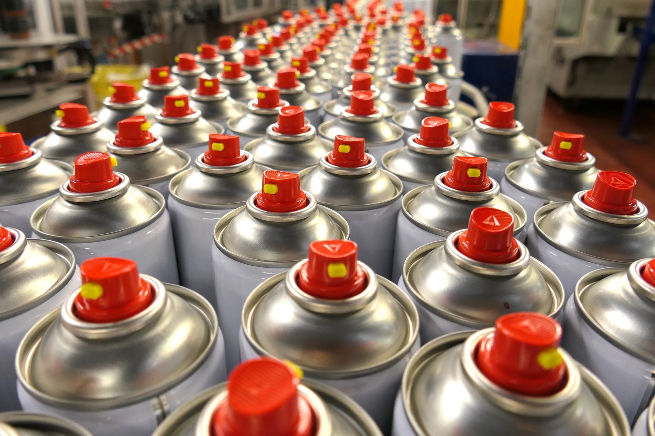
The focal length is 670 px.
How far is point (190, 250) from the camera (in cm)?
34.9
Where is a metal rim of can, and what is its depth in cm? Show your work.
Position in the image: (115, 332)
Edge pixels: (17, 370), (215, 315)
Size in pixels = √((215 − 17)² + (370 − 315)²) = 205 px
Real size ≈ 7.0 cm
Depth = focal length × real size / size in pixels = 670 × 7.0 / 205 = 22.9 cm
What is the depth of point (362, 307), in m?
0.237
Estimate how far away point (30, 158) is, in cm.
35.3
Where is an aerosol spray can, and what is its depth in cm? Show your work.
Position in the image: (264, 244)
Edge pixels: (227, 366), (302, 191)
Size in pixels = √((302 − 227)² + (366 − 191)²) = 190 px
Real size ≈ 8.2 cm
Depth = focal length × real size / size in pixels = 670 × 8.2 / 190 = 28.9 cm
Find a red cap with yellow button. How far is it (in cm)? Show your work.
Position in the image: (524, 354)
Edge pixels: (491, 332), (564, 381)
Size in pixels = √((564 − 491)² + (381 − 332)²) = 88 px
Real size ≈ 2.7 cm
Depth = focal length × real size / size in pixels = 670 × 2.7 / 88 = 20.6 cm
